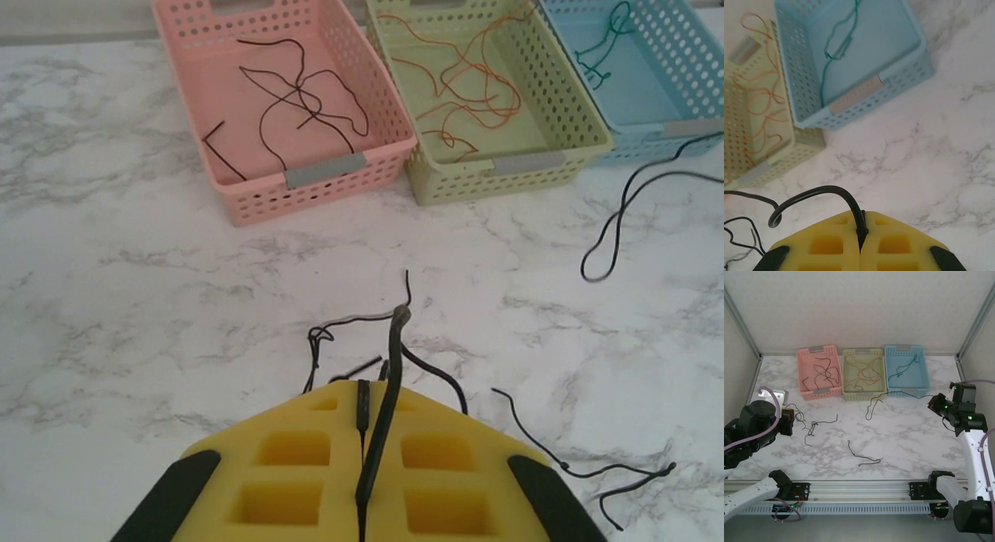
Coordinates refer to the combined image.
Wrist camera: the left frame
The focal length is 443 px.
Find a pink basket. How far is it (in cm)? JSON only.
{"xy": [284, 195], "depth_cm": 44.4}
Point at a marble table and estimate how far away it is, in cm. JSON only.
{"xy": [137, 340], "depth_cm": 41.3}
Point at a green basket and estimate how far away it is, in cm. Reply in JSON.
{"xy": [498, 170], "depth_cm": 43.5}
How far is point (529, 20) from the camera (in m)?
0.558
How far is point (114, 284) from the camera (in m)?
0.434
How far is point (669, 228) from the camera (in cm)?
52.5
